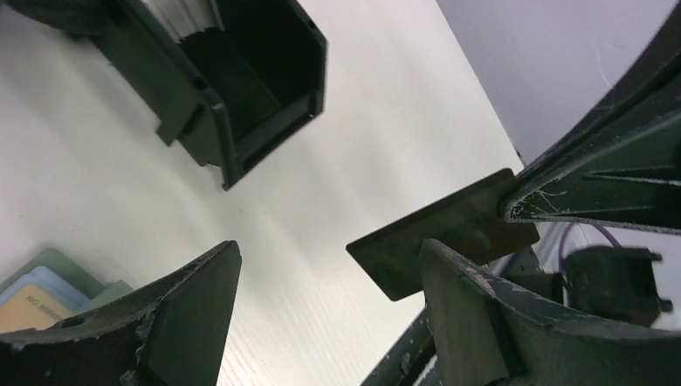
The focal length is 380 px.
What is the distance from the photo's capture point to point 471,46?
0.654m

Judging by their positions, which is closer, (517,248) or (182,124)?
(517,248)

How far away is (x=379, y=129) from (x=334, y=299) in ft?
0.633

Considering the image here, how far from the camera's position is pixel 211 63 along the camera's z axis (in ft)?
1.011

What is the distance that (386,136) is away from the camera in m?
0.419

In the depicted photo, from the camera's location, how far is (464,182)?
1.606ft

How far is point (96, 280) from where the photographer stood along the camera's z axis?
0.704 ft

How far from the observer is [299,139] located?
0.343 meters

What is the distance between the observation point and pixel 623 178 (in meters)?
0.153

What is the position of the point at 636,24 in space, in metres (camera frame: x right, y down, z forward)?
(0.396, -0.225, 0.510)

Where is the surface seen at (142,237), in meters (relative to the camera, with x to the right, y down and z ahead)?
(-0.127, 0.028, 0.239)

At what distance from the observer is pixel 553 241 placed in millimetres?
582

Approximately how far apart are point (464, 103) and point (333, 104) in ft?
0.836

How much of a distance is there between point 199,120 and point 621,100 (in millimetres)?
214

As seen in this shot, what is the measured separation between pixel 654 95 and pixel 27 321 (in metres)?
0.297

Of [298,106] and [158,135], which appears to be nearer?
[158,135]

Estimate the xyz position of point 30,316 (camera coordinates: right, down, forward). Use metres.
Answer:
(-0.158, 0.063, 0.187)

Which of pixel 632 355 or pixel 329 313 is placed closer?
pixel 632 355

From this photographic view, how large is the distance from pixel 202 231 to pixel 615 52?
0.600 m

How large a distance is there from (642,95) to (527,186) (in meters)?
0.052

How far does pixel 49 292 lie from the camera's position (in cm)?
19.5

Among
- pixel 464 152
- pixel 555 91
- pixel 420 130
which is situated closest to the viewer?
pixel 420 130

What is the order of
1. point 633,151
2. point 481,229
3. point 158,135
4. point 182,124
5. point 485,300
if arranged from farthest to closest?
point 158,135 → point 182,124 → point 481,229 → point 633,151 → point 485,300
